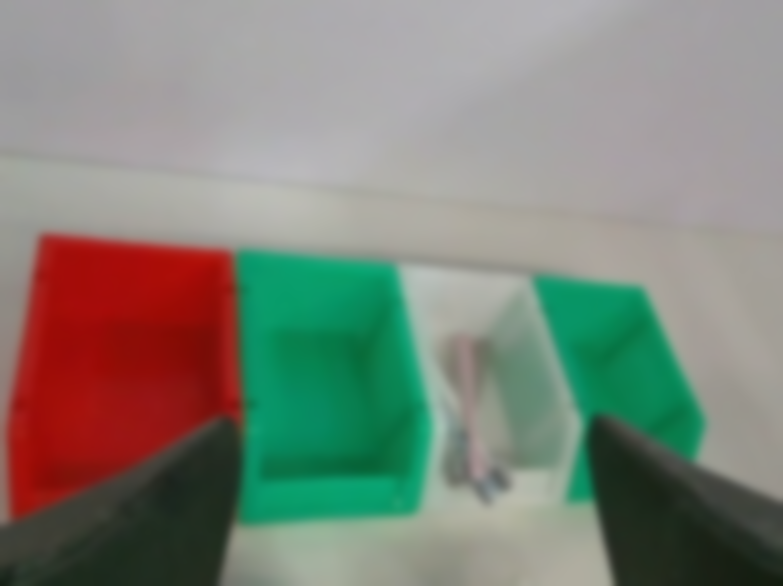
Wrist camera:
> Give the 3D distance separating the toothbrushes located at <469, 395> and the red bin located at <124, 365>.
About 25.2 cm apart.
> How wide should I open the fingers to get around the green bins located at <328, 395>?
I'd put it at 12.0 cm.
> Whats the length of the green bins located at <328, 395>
My estimate is 18.4 cm.
